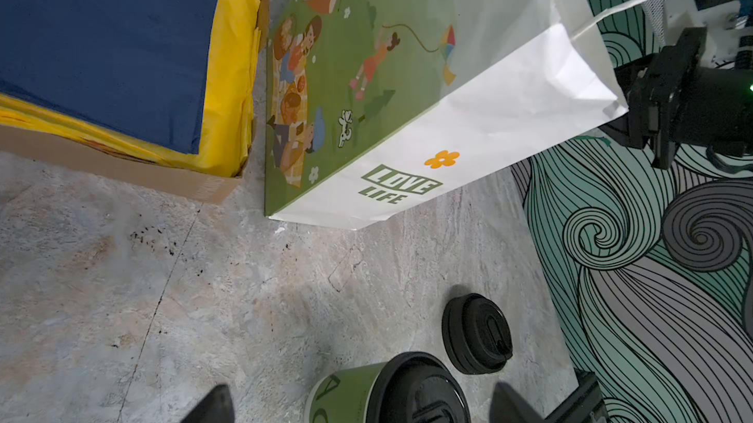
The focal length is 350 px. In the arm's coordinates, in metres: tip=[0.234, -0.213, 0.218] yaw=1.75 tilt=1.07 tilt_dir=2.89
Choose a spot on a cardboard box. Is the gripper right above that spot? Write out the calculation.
Cardboard box: at (82, 160)
Spot straight below the gripper: (173, 391)
Error right in the picture ≈ -0.090 m
Error up in the picture ≈ 0.129 m
Picture right, in the arm's axes = (cos(yaw), sin(yaw)) = (cos(1.75), sin(1.75)) = (-0.178, 0.984)
Picture up, in the arm's axes = (-sin(yaw), cos(yaw)) = (-0.984, -0.178)
Move = error right * picture right + error up * picture up = -0.090 * (-0.178, 0.984) + 0.129 * (-0.984, -0.178) = (-0.111, -0.112) m
New position = tip + move = (0.234, -0.213) + (-0.111, -0.112) = (0.123, -0.325) m
Distance to move = sqrt((-0.111)^2 + (-0.112)^2) = 0.158 m
Lined up (within 0.02 m)? 0.158 >= 0.02, so no
